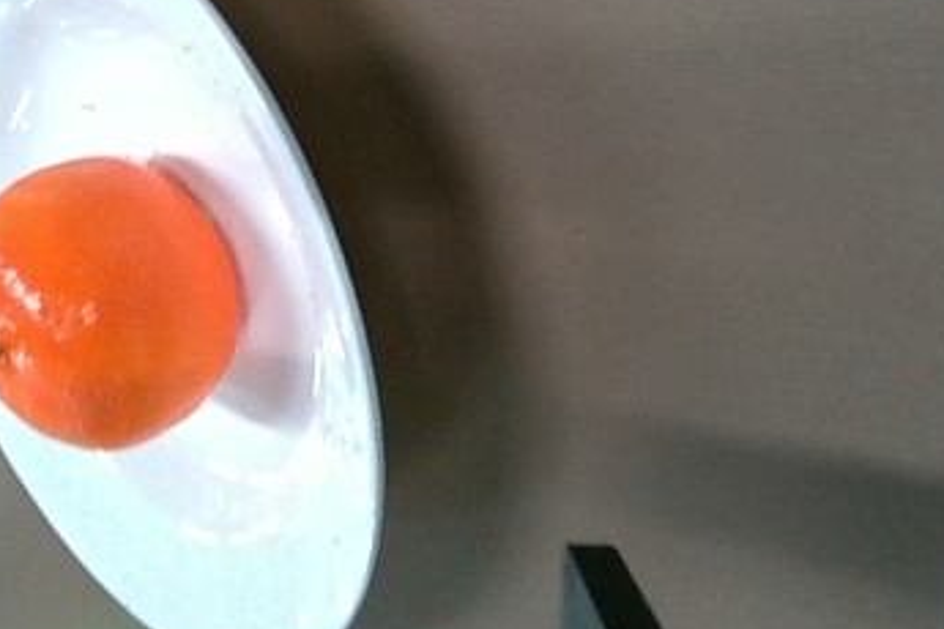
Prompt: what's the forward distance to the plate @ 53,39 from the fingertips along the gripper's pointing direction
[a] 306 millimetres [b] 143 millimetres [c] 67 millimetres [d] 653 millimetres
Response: b

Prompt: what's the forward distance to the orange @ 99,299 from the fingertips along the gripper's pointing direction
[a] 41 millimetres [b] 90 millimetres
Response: b

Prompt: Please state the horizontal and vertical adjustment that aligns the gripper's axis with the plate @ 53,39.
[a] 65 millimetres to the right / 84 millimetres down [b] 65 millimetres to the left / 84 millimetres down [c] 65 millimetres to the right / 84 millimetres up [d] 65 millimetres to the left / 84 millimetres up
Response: d

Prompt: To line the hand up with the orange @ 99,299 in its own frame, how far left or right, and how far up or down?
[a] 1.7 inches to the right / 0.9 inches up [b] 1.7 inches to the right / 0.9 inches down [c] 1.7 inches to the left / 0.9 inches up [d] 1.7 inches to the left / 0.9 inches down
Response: c

